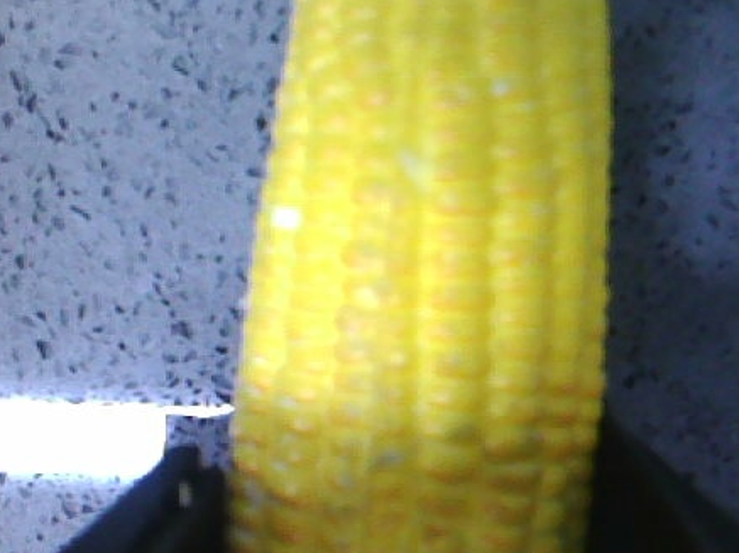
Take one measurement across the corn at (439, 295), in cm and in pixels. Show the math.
Actual size ≈ 4.3 cm
Edges: (253, 283), (604, 306)
Size in the image = √((604 − 253)² + (306 − 283)²) = 352 px
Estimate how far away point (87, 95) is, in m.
0.146
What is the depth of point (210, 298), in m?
0.146
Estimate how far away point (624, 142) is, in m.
0.141
